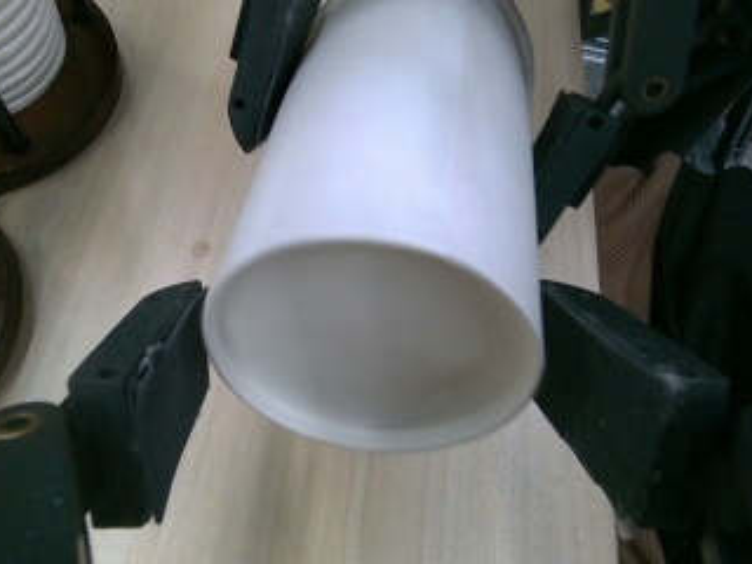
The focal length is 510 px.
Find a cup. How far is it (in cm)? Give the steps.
Location: (374, 325)
Endpoints: (238, 224), (534, 224)
Size in the image = 534 − 238 = 296 px
Physical size ≈ 4.9 cm
Depth = focal length × physical size ÷ size in the image = 510 × 4.9 ÷ 296 = 8.4 cm
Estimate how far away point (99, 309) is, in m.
0.17
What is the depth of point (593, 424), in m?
0.07
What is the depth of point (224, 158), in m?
0.20
